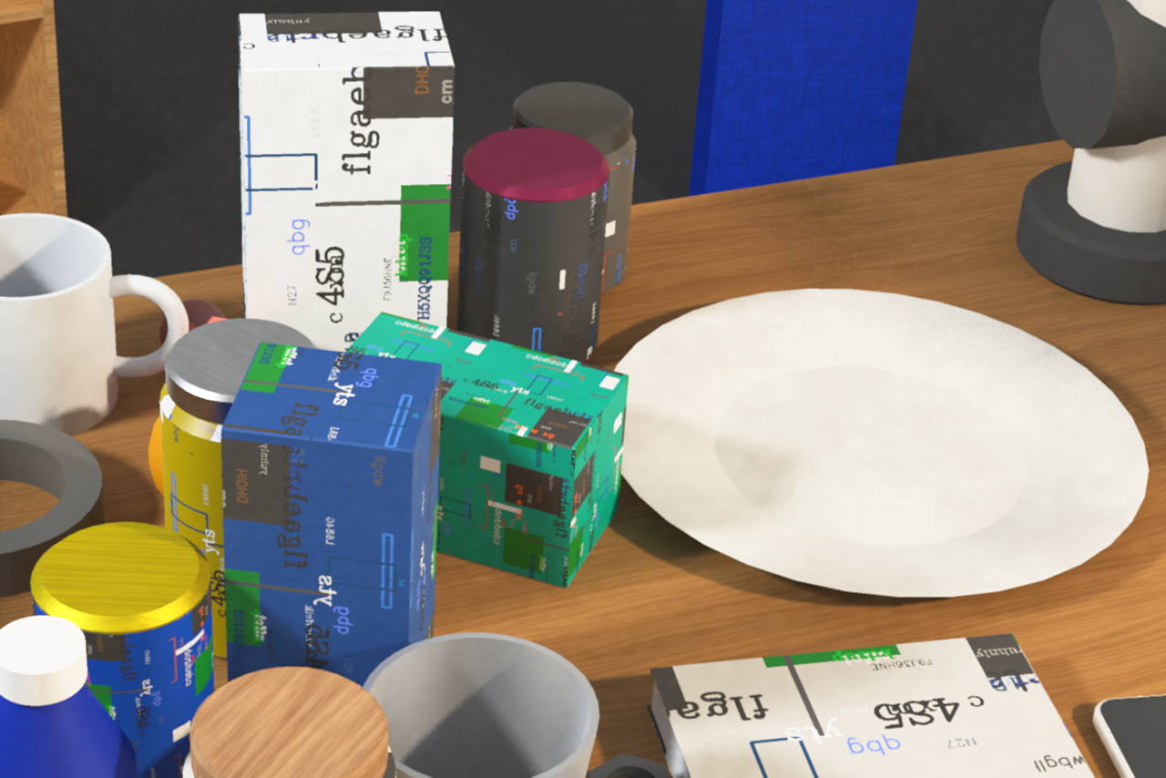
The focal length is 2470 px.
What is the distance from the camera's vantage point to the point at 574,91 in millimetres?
1318

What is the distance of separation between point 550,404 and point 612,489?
6.9cm

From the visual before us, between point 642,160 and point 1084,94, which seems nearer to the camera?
point 1084,94

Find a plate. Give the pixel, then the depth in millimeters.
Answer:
[878, 443], 1230 millimeters

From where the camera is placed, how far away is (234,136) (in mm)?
3025

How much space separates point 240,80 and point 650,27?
2.218 metres

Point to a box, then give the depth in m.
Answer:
[330,510], 0.909 m

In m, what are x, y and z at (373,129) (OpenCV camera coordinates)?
(-0.099, -0.123, 1.168)

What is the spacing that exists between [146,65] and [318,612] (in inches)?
92.14

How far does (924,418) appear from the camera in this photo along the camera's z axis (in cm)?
125.2

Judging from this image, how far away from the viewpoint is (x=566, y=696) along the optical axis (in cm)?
91.9

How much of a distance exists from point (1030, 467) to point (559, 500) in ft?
0.856

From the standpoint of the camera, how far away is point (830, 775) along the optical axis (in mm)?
996

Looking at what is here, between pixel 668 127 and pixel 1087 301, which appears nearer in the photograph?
pixel 1087 301

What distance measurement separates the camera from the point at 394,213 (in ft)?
3.919

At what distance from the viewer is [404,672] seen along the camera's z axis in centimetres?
91.9

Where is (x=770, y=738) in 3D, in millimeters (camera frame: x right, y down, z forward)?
(77, 143, 1013)

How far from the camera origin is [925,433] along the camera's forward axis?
1240 millimetres
